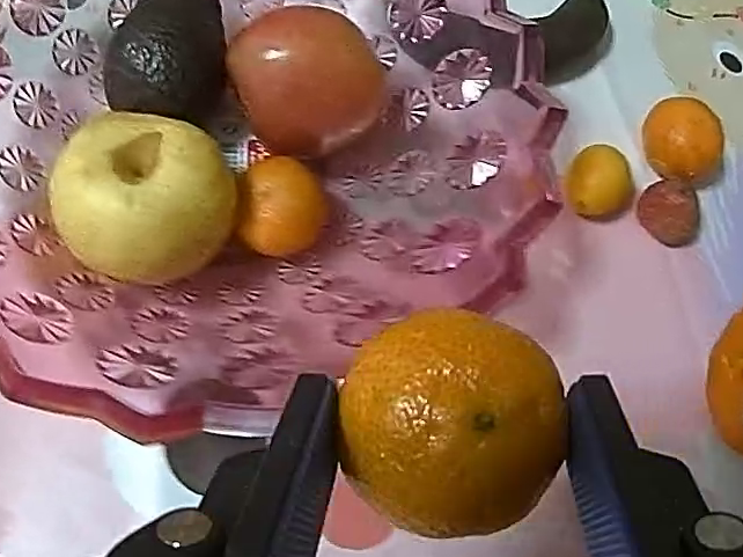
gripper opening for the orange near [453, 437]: 3.7 centimetres
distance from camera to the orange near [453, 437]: 10.6 centimetres
